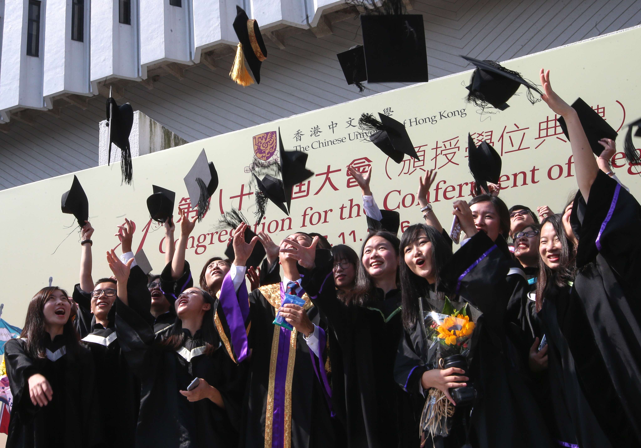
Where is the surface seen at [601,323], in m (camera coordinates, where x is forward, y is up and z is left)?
(2.15, -0.35, -0.99)

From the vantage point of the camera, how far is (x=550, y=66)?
3.89 metres

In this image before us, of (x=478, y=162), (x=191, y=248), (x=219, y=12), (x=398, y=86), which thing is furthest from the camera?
(x=219, y=12)

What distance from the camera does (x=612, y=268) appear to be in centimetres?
218

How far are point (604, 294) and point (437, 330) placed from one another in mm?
608

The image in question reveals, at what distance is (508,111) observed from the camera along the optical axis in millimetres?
3980

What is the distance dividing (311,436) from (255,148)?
111 inches

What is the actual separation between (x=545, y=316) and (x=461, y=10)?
626 centimetres

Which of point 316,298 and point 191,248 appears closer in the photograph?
point 316,298

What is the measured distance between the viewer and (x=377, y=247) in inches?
119

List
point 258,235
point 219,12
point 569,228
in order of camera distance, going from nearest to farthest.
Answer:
point 569,228 < point 258,235 < point 219,12

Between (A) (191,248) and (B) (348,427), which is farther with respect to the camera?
(A) (191,248)

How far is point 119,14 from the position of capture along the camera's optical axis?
388 inches

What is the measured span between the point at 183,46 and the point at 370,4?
6.17 m

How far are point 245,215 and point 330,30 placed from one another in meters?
4.57

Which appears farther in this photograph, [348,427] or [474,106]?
[474,106]

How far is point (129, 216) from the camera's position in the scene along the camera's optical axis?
545 centimetres

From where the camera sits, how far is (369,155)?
445 cm

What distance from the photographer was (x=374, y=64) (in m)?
3.54

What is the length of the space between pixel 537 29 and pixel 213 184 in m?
4.78

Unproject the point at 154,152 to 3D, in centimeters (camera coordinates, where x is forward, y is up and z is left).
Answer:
(569, 66, 154)

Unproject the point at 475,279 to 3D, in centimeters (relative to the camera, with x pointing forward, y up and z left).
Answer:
(240, -22, -61)

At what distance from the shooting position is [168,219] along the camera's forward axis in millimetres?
4133
